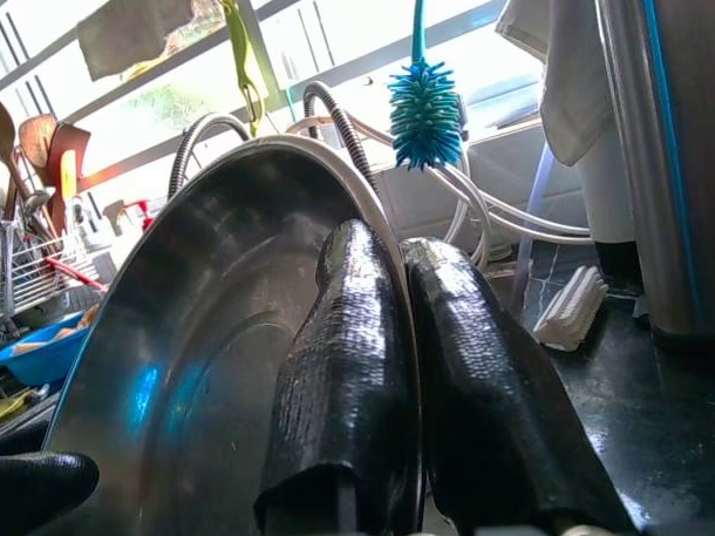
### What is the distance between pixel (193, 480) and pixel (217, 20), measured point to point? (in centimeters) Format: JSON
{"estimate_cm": 67.4}

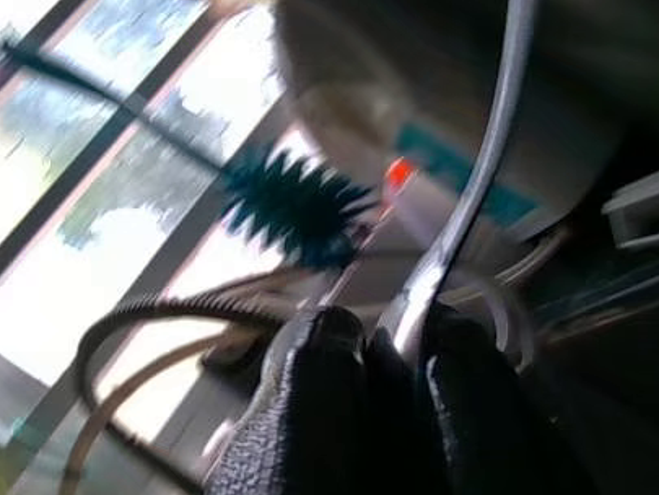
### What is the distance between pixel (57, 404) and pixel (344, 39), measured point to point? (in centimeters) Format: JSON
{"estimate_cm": 35.6}

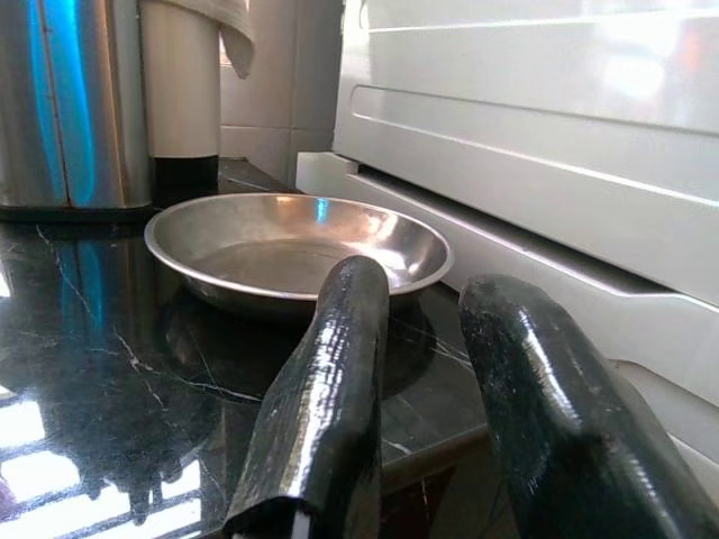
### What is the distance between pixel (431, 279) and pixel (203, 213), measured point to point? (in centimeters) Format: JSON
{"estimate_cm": 17.1}

